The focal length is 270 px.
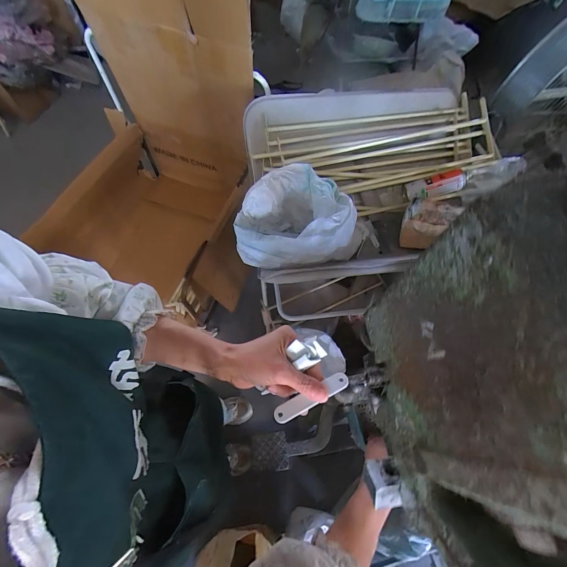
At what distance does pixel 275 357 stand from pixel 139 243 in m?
1.648

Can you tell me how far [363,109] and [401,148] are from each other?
0.611ft

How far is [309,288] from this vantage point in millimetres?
1310

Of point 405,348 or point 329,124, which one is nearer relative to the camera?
point 405,348

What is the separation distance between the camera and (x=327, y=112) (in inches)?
35.50

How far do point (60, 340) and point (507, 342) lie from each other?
0.924 feet

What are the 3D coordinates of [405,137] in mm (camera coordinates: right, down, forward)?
(379, -456, 856)

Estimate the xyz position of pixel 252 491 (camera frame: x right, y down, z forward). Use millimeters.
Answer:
(-146, 978, 1292)

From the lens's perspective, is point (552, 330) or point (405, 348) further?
point (405, 348)

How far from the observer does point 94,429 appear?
7.28 inches

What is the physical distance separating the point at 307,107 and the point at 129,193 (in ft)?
3.809

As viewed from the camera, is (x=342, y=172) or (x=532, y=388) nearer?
(x=532, y=388)

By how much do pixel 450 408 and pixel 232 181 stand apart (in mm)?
1580

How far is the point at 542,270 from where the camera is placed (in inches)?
2.93

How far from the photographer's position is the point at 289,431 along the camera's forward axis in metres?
1.123

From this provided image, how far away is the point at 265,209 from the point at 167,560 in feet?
2.137

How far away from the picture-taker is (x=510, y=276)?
80 mm

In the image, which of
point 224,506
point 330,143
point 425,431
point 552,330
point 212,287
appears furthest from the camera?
point 224,506

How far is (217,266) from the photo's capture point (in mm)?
1038

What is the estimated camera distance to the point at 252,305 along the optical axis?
3.732 feet

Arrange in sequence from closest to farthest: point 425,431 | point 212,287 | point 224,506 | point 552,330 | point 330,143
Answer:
point 552,330
point 425,431
point 330,143
point 212,287
point 224,506

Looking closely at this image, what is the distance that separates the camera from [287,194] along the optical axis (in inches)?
27.02

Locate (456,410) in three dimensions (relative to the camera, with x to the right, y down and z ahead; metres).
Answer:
(0.070, 0.051, 0.111)
